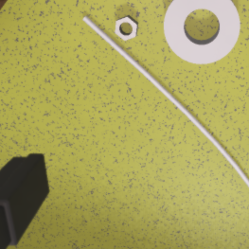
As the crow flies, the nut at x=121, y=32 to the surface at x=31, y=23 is 87 millimeters.
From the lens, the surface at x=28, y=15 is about 393 millimeters away.
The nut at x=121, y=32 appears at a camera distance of 376 millimeters.
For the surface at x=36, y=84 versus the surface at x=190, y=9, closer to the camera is the surface at x=190, y=9.
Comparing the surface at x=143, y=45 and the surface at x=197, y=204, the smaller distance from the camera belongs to the surface at x=143, y=45.
